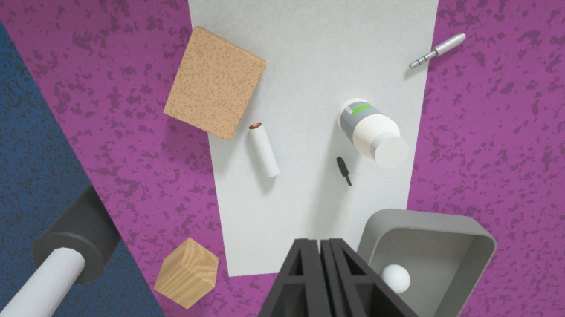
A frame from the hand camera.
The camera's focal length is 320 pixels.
Horizontally speaking, is the bottle right of the tool tip?
1: Yes
2: No

1: Yes

Horizontally speaking, is the block at 187,273 right of the tool tip?
1: Yes
2: No

2: No

Horizontally speaking, is the spot at 362,117 right of the tool tip?
1: No
2: Yes

2: Yes

